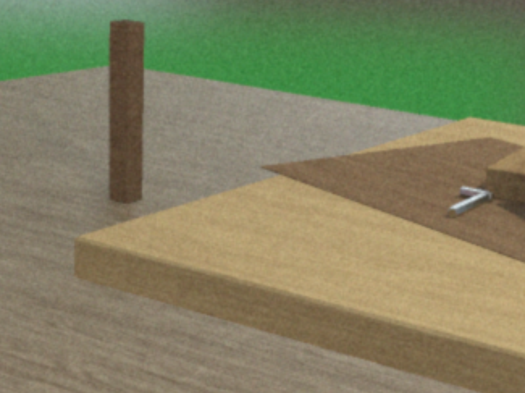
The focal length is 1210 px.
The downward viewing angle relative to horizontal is 15°.
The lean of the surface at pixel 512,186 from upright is 0°.
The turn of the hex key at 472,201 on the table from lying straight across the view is 56°.
